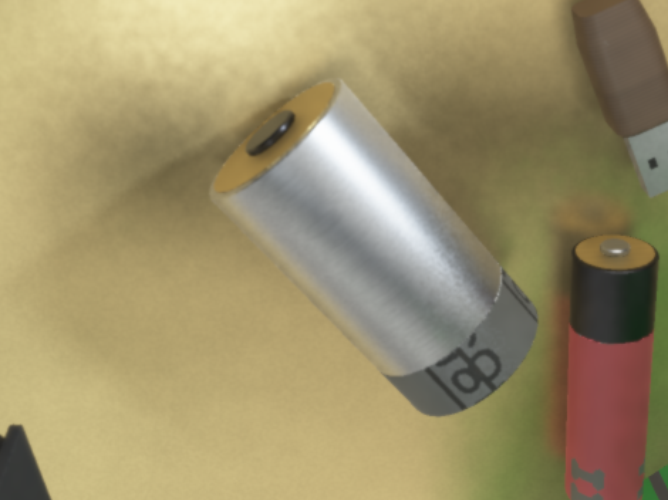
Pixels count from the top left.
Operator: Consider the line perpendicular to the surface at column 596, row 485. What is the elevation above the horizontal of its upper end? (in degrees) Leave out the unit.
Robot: 62
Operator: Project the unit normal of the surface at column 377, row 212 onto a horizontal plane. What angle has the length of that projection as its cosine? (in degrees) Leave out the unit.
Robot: 60
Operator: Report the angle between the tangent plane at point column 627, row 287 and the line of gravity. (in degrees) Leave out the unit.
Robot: 89
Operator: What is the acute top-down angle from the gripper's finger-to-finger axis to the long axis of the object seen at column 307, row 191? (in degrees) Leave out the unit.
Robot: 51
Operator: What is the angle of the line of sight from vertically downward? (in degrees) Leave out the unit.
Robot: 26
